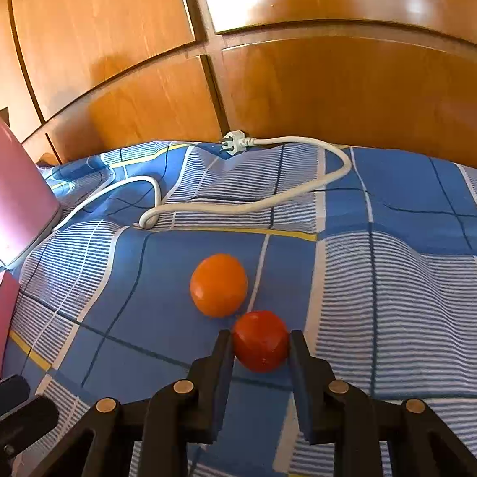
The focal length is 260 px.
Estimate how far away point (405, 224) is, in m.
0.18
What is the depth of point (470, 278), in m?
0.14
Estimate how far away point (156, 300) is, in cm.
17.0
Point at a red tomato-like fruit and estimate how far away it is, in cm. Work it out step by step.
Position in the image: (259, 332)
Edge pixels: (257, 310), (264, 371)
Size in pixels = √((264 − 257)² + (371 − 310)²) = 61 px
Actual size ≈ 2.9 cm
Depth = focal length × actual size ÷ size in pixels = 260 × 2.9 ÷ 61 = 12.4 cm
